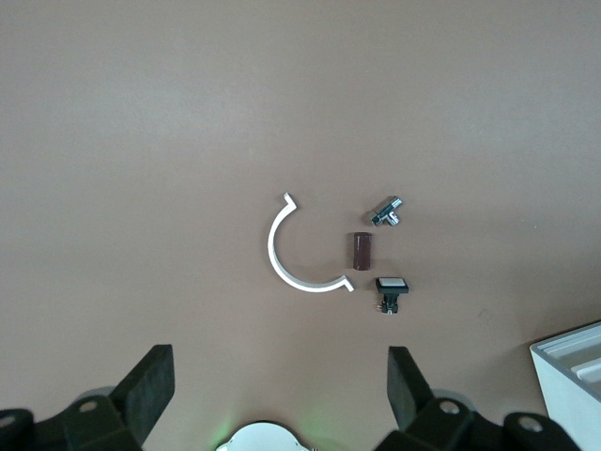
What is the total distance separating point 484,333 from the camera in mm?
663

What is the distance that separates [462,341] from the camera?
0.67 metres

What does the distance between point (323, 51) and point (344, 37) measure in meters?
0.04

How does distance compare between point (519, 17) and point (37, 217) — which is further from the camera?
point (37, 217)

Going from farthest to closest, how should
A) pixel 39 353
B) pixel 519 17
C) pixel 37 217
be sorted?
pixel 39 353 > pixel 37 217 > pixel 519 17

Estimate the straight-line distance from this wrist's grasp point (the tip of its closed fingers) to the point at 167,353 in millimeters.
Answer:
49

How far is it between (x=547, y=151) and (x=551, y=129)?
3.6 centimetres

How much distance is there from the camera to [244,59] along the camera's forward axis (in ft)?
1.87

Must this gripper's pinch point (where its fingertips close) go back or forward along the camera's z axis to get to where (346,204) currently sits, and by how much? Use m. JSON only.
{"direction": "forward", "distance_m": 0.451}

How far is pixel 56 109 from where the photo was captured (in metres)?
0.58

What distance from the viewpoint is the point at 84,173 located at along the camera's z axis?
60.4 cm

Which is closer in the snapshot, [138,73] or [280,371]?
[138,73]

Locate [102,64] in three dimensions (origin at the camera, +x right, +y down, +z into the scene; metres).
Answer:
(-0.317, -0.261, 0.570)

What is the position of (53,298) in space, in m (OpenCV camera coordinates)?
(-0.448, 0.123, 0.648)

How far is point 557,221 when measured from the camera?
622mm

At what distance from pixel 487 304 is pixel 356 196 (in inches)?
12.27

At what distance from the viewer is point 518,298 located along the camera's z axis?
0.65 m

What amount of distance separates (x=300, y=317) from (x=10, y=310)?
52.3 cm

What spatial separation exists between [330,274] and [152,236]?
0.32 metres

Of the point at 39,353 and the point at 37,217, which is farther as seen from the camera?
the point at 39,353

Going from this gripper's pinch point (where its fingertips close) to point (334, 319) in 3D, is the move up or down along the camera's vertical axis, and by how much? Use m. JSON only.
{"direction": "down", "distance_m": 0.101}

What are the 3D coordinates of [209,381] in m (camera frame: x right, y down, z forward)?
(-0.176, 0.285, 0.682)

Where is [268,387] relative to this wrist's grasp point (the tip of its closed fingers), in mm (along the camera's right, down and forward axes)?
(-57, 236, 521)

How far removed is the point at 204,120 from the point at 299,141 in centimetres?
15.7

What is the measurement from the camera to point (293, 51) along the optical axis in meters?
0.57

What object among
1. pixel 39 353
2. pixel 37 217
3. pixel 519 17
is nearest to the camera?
pixel 519 17

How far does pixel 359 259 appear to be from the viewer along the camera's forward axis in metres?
0.61
